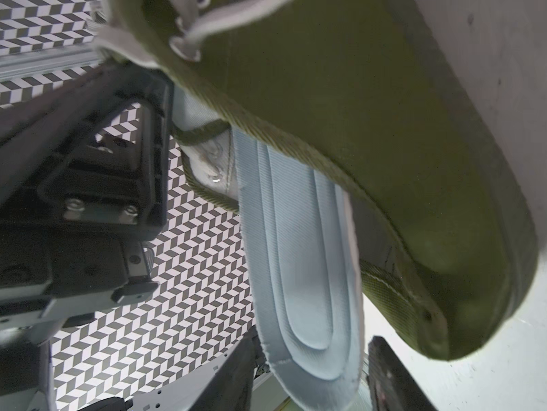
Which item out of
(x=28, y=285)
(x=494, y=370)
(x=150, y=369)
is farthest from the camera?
(x=150, y=369)

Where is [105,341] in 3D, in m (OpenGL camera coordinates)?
(-0.433, -0.330, -0.625)

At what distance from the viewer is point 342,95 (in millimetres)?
80

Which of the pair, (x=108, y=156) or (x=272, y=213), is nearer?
(x=272, y=213)

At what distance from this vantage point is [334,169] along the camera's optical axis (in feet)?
0.259

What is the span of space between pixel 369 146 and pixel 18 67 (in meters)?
0.834

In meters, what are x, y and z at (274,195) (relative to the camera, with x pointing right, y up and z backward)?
(0.001, 0.004, -0.101)

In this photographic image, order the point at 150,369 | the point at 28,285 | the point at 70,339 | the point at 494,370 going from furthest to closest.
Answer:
the point at 150,369, the point at 70,339, the point at 494,370, the point at 28,285

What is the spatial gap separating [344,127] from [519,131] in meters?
0.060

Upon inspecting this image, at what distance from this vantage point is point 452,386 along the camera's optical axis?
0.162 meters

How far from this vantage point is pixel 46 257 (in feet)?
0.352

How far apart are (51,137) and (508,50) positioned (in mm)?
164

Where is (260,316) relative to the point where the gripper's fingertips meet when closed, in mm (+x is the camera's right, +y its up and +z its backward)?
(-18, 5, -14)

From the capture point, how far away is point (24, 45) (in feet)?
1.820

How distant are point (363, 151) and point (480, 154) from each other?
1.68 inches

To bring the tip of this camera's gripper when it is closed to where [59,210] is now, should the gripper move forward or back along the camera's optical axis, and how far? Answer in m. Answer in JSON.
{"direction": "forward", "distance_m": 0.020}

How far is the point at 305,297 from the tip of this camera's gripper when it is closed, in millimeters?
17

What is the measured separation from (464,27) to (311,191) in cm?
7.3

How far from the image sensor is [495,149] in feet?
0.260

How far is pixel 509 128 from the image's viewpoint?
0.075 metres

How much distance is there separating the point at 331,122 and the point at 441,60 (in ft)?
0.152

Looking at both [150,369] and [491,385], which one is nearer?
[491,385]

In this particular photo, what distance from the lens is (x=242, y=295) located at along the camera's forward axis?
2.786 ft

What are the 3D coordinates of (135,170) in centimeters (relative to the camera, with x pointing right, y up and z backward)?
(-7.7, 1.8, -13.7)

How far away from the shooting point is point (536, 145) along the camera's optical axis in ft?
0.231

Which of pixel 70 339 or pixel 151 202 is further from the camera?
pixel 70 339

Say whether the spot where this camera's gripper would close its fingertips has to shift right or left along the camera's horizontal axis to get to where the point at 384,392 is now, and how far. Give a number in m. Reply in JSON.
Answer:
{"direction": "right", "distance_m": 0.022}
